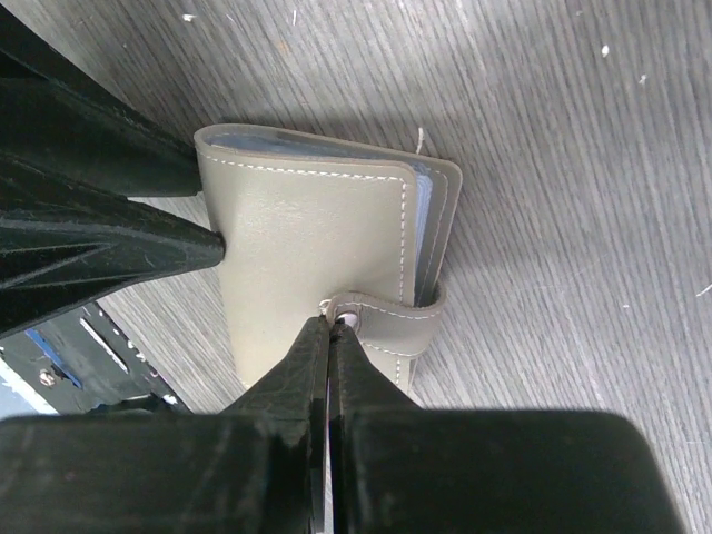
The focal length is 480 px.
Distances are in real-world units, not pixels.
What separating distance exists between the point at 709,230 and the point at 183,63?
0.524 feet

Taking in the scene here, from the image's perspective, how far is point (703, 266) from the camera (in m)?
0.14

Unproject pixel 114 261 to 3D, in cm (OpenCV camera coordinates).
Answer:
(-7.0, -0.1, 13.5)

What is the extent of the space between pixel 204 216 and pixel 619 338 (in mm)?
152

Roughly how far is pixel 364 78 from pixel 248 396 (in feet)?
0.30

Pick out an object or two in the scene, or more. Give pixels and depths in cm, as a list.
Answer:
- snap strap [394,325]: 14.3 cm

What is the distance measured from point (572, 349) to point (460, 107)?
0.09 metres

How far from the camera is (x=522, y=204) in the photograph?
144mm

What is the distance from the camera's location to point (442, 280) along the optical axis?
0.16 metres

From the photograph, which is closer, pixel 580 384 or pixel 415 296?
pixel 415 296

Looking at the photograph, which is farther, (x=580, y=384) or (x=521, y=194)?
(x=580, y=384)

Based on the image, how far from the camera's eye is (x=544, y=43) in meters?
0.12

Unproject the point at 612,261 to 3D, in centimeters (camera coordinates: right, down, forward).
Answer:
(7.7, -0.1, 14.7)

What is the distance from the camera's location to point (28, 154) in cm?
13.3

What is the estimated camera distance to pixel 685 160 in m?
0.13

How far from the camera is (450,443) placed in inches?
1.31

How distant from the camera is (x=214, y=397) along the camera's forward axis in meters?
0.25

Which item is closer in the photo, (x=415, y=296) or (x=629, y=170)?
(x=629, y=170)
